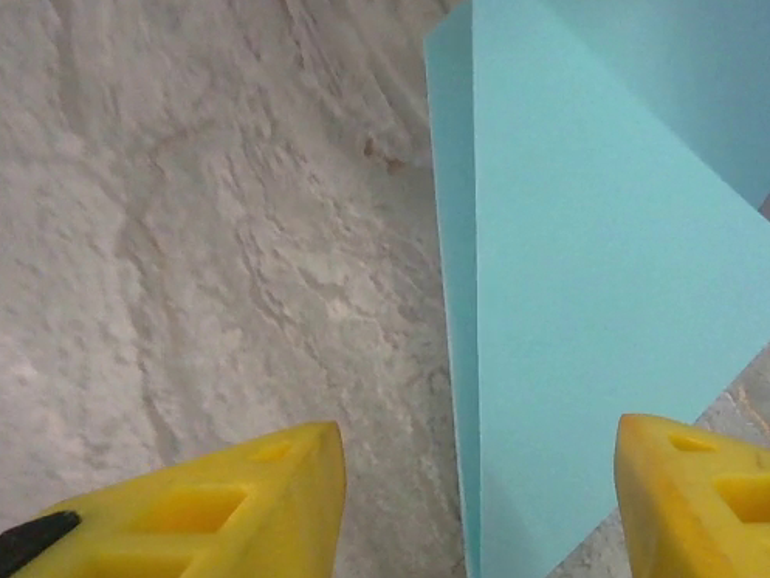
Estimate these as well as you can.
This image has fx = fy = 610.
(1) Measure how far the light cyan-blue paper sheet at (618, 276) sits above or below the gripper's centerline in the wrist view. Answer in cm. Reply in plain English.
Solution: You need 1.1 centimeters up.
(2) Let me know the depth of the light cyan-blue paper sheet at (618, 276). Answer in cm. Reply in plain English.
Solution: About 11.9 centimeters.
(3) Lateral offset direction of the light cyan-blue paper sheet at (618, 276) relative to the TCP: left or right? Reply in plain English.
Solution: From what I can see, right.
